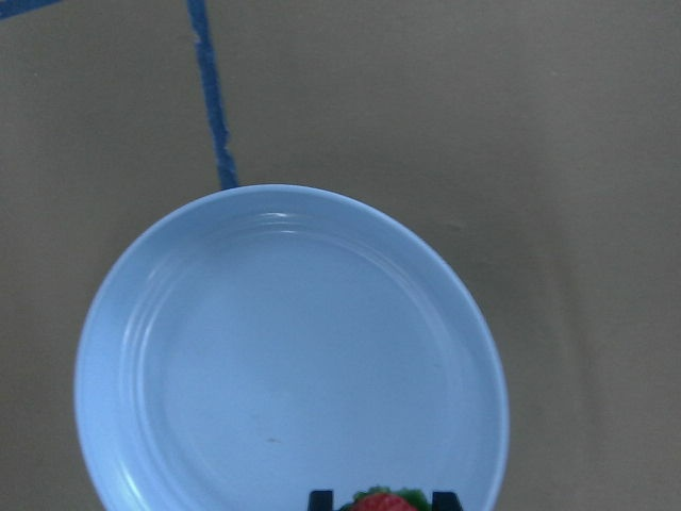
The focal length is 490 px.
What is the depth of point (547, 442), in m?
0.225
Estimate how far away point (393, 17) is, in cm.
23.6
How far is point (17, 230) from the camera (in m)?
0.272
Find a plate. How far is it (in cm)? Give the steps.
Position in the image: (282, 346)
Opposite edges: (79, 348), (494, 348)
Apparent size = 494 - 79 = 415 px
Physical size ≈ 19.1 cm
Distance = focal length · physical size / apparent size = 490 · 19.1 / 415 = 22.6 cm
